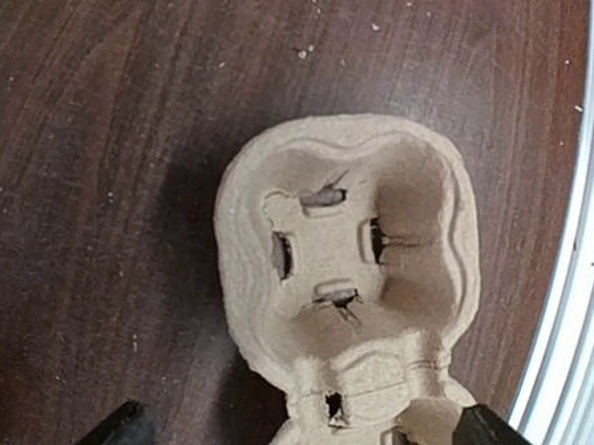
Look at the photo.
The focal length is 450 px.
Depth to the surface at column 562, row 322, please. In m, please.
0.243 metres
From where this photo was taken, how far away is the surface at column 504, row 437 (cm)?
7.5 centimetres
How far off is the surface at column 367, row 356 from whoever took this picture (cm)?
16.7 centimetres
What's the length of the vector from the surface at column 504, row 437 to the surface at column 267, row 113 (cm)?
16.7 centimetres
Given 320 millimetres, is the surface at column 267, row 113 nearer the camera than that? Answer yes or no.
yes
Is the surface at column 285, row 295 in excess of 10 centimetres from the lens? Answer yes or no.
yes
